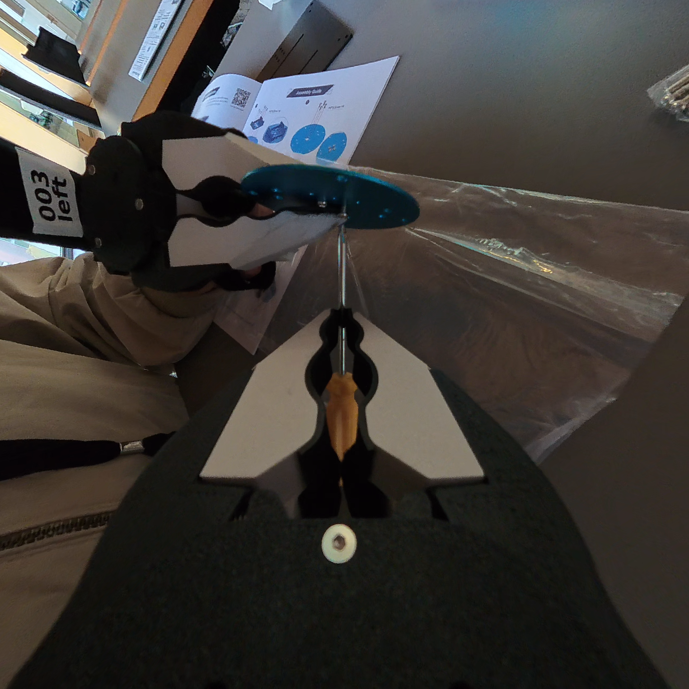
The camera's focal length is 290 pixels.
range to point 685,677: 3.9 inches
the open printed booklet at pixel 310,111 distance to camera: 11.9 inches
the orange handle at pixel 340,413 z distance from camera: 5.8 inches
